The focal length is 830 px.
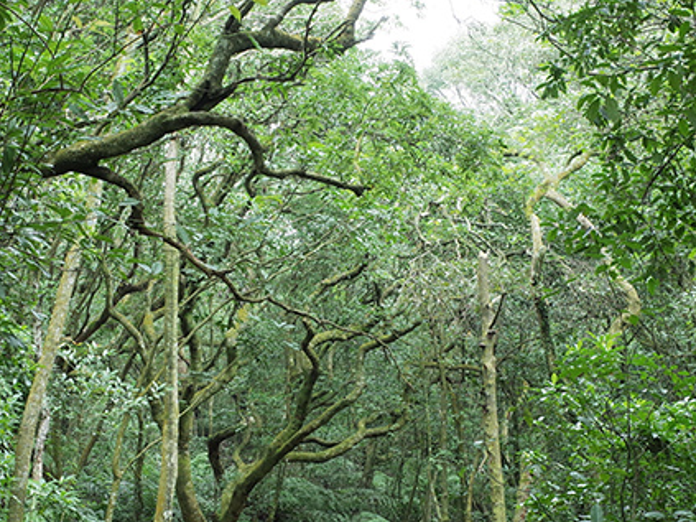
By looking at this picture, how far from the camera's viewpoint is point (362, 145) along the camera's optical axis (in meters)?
9.96

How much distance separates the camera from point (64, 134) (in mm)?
3433

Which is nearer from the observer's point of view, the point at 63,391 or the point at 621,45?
the point at 621,45

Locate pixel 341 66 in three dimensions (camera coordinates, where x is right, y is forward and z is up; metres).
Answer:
(-0.11, 10.15, 2.31)

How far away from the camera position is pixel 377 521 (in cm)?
1600

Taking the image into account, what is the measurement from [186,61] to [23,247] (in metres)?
4.24

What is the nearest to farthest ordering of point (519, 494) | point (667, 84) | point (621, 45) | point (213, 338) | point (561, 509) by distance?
point (667, 84), point (621, 45), point (561, 509), point (519, 494), point (213, 338)

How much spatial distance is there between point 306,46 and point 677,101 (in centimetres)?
311

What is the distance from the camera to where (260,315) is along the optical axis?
14061mm

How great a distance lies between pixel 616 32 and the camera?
3949mm

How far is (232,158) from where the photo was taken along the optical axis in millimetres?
11646

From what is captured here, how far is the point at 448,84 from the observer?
79.8 feet

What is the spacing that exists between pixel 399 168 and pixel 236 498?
235 inches

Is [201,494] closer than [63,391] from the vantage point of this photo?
No

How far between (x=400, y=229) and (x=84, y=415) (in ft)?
22.0

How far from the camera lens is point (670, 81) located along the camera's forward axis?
9.75 feet

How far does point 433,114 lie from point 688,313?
4031 mm

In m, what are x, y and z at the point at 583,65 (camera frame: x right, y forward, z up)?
(1.07, 4.05, 0.90)

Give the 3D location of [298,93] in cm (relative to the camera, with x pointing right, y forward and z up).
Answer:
(-63, 1034, 205)

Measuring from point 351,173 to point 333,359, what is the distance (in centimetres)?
703

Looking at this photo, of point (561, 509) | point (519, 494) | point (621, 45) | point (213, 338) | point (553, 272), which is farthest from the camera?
point (213, 338)

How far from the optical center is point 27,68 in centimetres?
333
